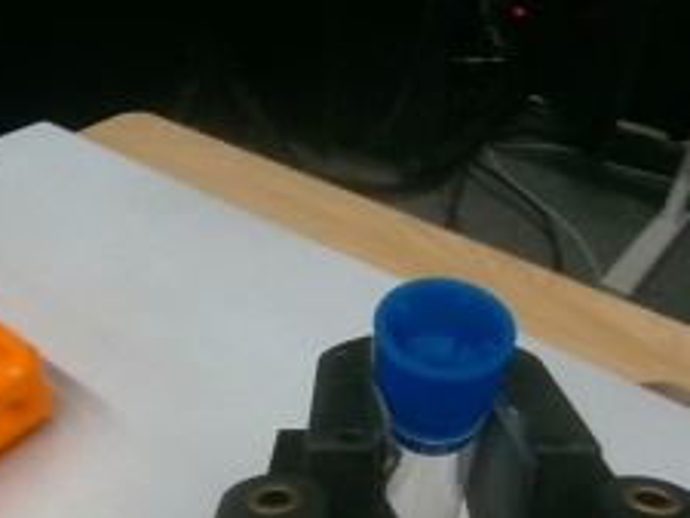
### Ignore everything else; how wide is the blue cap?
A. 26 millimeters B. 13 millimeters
B

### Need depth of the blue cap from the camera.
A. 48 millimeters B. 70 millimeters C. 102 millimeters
B

